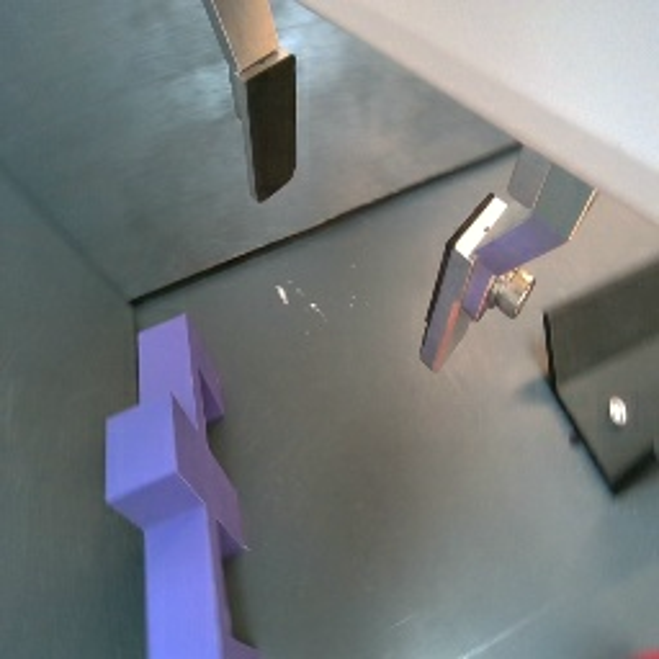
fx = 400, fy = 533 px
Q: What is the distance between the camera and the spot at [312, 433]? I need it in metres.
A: It's about 0.277 m away.
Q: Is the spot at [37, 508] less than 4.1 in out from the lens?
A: Nope.
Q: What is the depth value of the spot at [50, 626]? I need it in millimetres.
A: It's 196 mm away.
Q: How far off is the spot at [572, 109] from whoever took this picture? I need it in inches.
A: The spot at [572, 109] sits about 2.3 in away.
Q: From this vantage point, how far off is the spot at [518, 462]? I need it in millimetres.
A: It's 253 mm away.
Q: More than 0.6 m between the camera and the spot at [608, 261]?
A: Nope.
